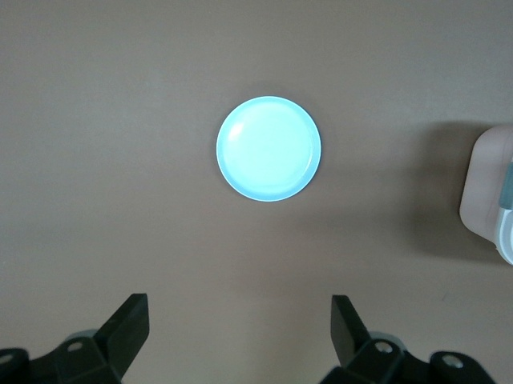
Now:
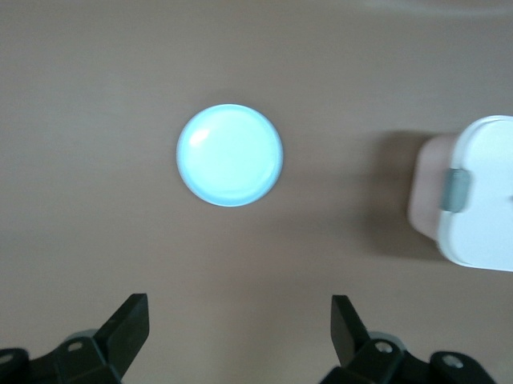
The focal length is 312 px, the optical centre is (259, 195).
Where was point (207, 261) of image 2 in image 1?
[244, 255]
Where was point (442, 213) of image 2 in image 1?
[502, 211]
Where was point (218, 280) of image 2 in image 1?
[255, 275]
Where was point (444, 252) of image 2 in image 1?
[503, 254]
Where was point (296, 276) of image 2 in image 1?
[335, 274]
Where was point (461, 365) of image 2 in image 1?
on the gripper
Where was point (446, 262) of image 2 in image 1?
[502, 264]
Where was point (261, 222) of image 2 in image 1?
[299, 217]
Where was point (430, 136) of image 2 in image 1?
[488, 126]
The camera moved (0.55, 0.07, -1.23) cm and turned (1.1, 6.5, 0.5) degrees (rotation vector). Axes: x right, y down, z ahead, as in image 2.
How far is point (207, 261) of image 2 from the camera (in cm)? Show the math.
Match in image 1: (244, 255)
Lens distortion: small
Without the rotation = (244, 255) rotated by (-1.1, -6.5, -0.5) degrees = (209, 262)
Parallax in x = 209 - 207 = 2 px, too small to triangulate
Estimated depth: about 60.7 cm
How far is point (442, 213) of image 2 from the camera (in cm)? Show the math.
Match in image 1: (502, 211)
Lens distortion: small
Without the rotation = (502, 211) rotated by (-1.1, -6.5, -0.5) degrees = (450, 214)
Parallax in x = 450 - 442 = 8 px, too small to triangulate
Estimated depth: about 47.6 cm
